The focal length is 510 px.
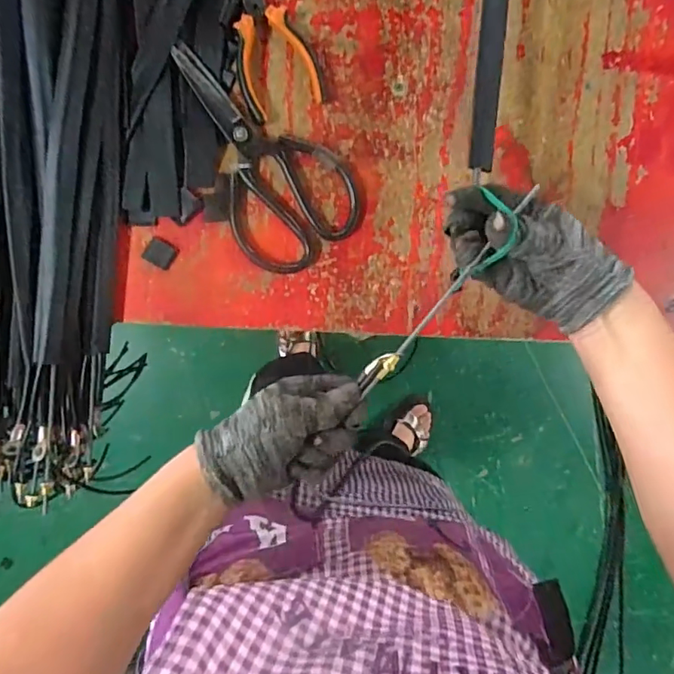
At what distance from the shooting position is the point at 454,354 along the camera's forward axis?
131.0 centimetres

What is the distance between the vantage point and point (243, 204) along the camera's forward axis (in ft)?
1.53

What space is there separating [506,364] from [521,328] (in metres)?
0.86

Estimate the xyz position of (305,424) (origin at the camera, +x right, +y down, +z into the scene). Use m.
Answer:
(-0.020, 0.056, 0.336)

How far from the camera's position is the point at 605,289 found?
340 millimetres

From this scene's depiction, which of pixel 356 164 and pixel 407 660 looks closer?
pixel 407 660

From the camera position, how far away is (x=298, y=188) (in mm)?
468

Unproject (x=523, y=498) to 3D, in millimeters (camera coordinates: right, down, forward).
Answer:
(489, 422, 1367)

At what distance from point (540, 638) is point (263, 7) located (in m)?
0.56

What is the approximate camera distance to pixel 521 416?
53.50 inches

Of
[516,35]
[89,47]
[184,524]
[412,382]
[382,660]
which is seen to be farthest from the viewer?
[412,382]

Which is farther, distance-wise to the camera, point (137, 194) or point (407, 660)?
point (137, 194)

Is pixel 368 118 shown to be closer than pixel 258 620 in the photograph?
No

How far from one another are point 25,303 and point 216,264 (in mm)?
166

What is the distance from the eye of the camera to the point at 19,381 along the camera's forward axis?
1.524 feet

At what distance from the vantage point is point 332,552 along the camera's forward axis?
0.42 m

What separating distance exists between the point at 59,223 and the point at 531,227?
375 mm

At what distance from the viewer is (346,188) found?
46.9 cm

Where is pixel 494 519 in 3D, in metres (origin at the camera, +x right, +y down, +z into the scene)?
(0.407, 0.471, 1.353)

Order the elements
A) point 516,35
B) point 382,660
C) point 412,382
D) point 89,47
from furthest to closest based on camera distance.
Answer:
1. point 412,382
2. point 516,35
3. point 89,47
4. point 382,660

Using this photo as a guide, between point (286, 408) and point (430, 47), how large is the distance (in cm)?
35.4

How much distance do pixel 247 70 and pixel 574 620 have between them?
1532 millimetres

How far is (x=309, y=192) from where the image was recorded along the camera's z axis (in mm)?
469
